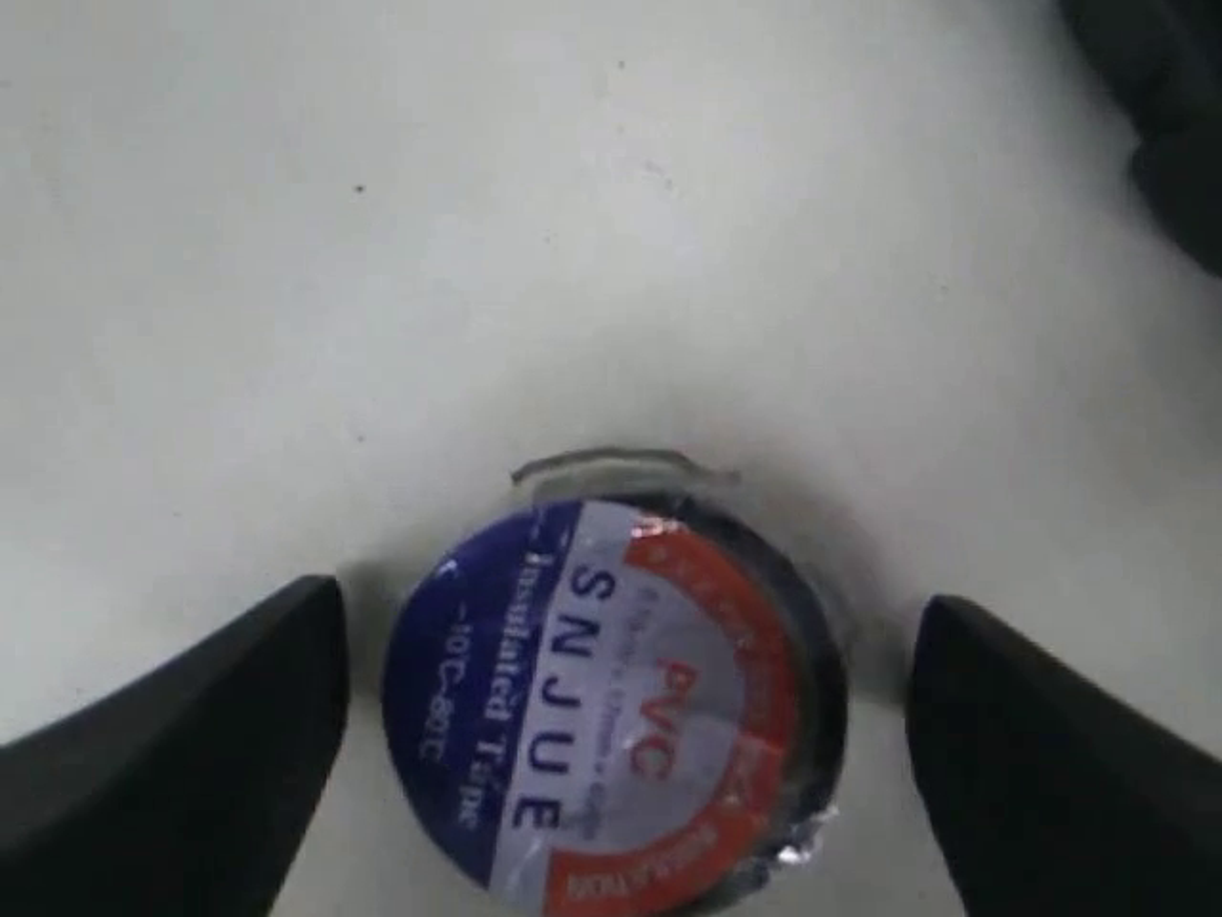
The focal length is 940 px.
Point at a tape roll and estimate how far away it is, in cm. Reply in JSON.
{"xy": [611, 734], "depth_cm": 10.3}
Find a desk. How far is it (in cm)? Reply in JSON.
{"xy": [384, 230], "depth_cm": 13.2}
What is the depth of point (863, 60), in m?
0.131
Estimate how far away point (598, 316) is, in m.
0.131
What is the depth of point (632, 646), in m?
0.103
